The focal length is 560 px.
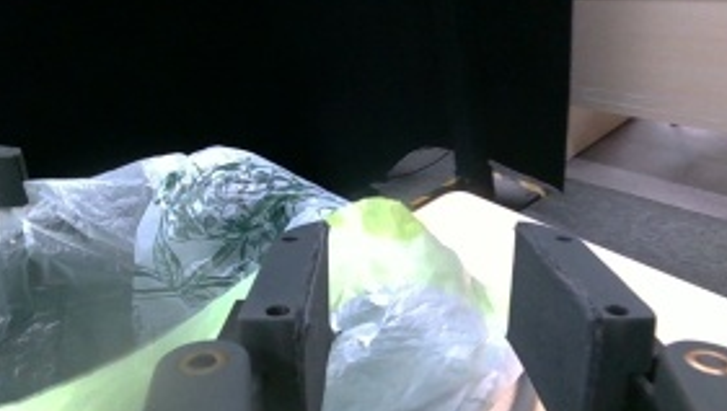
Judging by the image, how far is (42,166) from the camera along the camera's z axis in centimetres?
117.9

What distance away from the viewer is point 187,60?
130.8 centimetres

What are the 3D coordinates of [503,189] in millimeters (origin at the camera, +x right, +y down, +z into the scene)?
(483, -52, 1941)

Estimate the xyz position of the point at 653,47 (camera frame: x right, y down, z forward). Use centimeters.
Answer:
(79.6, -43.3, 154.5)

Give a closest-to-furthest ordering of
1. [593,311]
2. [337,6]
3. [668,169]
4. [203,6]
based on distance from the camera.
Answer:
[593,311] → [203,6] → [337,6] → [668,169]

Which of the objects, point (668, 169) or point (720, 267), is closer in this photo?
point (720, 267)

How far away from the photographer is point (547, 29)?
139.3cm

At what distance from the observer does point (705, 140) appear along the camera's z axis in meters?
1.921

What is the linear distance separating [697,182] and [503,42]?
2.583ft

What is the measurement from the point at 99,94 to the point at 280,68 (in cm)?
45.2

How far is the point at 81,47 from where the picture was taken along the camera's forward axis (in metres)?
1.157

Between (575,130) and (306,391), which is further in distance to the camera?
(575,130)

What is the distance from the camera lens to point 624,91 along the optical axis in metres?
1.680

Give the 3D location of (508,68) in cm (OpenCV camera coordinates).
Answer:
(39.6, -37.3, 154.6)

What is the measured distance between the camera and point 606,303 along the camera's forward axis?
7.5cm

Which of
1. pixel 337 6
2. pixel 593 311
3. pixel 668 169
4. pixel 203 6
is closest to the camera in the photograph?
pixel 593 311

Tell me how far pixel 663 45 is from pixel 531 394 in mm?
1420

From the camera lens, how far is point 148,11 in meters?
1.220

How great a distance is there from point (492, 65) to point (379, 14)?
0.352 meters

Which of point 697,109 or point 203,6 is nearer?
point 203,6

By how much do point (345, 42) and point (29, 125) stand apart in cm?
80.8

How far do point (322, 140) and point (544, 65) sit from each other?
63.7cm

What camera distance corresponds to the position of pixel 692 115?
155.4 centimetres
